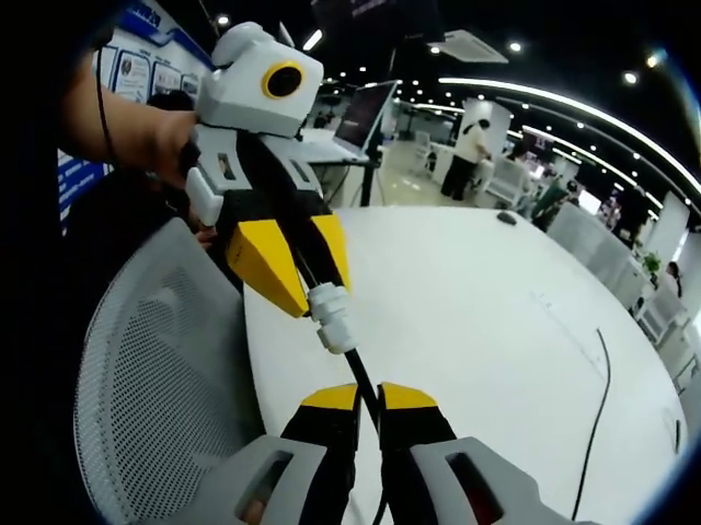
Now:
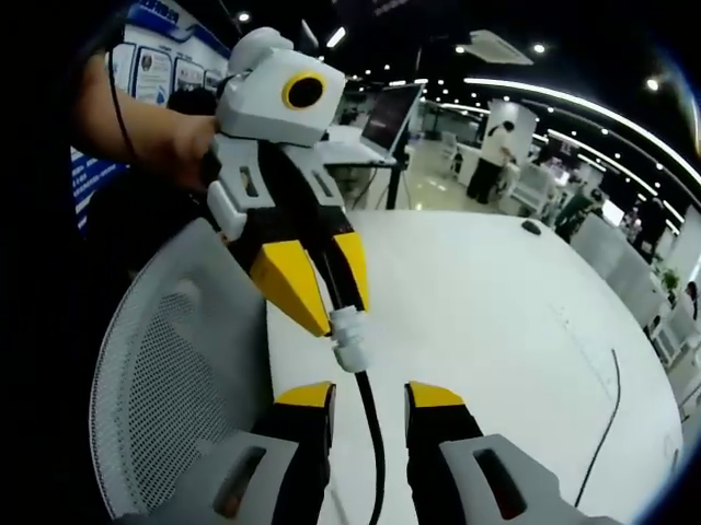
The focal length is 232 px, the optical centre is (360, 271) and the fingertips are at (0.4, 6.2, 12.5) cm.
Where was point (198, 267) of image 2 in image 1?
[176, 269]
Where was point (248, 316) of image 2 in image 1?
[227, 324]
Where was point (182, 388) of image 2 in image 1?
[165, 394]
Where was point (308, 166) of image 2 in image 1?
[285, 155]
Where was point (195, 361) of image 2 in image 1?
[177, 366]
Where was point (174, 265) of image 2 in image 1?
[152, 263]
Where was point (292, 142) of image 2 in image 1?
[270, 132]
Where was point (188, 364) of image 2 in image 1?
[170, 368]
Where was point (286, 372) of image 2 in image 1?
[267, 371]
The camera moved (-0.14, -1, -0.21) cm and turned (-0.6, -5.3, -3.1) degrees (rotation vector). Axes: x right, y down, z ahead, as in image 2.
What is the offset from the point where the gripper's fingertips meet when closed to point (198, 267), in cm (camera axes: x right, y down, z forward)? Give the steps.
In image 1: (176, 269)
Lens distortion: too large to triangulate
Estimated depth: about 22.8 cm
Right of the camera: about -19.3 cm
Down from the camera: about -0.5 cm
Offset = (right, down, depth) - fingertips = (-19.3, -0.5, 22.8) - (0.4, 6.2, 12.5) = (-19.7, -6.7, 10.3) cm
If I closed now, would that point be between the fingertips? no
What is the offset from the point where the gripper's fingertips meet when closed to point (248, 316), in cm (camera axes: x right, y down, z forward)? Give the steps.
In image 1: (227, 324)
Lens distortion: too large to triangulate
Estimated depth: about 29.5 cm
Right of the camera: about -15.9 cm
Down from the camera: about 6.3 cm
Offset = (right, down, depth) - fingertips = (-15.9, 6.3, 29.5) - (0.4, 6.2, 12.5) = (-16.3, 0.1, 17.0) cm
If I closed now, would that point be between the fingertips? no
